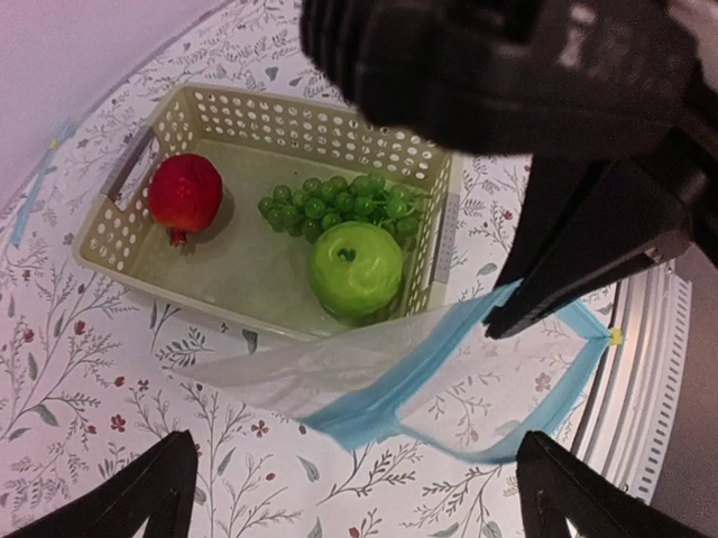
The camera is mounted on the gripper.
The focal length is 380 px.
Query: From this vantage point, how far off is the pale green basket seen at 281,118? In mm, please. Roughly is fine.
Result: 351
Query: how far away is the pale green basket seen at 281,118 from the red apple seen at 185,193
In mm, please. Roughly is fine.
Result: 119
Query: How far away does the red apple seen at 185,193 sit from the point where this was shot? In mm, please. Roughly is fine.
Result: 305
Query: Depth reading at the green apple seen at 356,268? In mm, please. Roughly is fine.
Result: 279
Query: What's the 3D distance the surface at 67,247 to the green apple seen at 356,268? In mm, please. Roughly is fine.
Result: 327
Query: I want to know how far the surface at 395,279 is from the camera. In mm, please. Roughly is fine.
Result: 291
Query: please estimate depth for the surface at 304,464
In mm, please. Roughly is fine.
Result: 285
